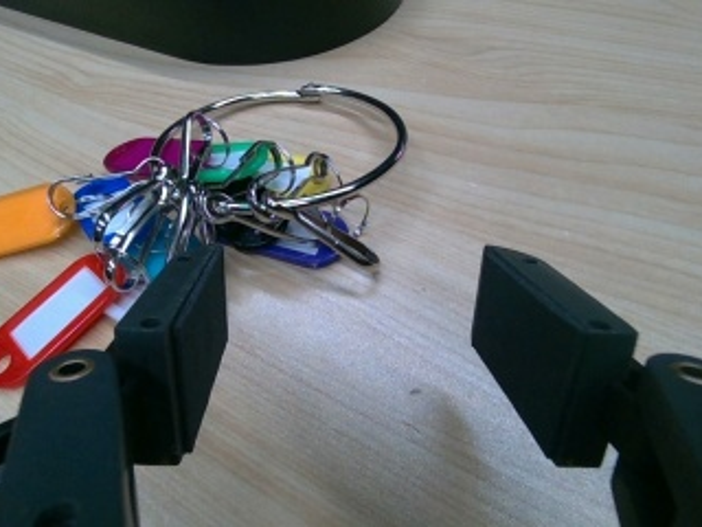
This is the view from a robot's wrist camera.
Q1. Which of pixel (586, 433) or pixel (415, 323) is the shorter distance from the camera?
A1. pixel (586, 433)

Q2. Which of pixel (34, 312) or pixel (400, 75) is the shorter distance from the camera?
A2. pixel (34, 312)

Q3. Which of pixel (428, 264) or pixel (518, 317) is the shorter distance from the camera?
A3. pixel (518, 317)

Q4. Find the depth of pixel (165, 422). Answer in centimetres.
A4. 6.9 cm

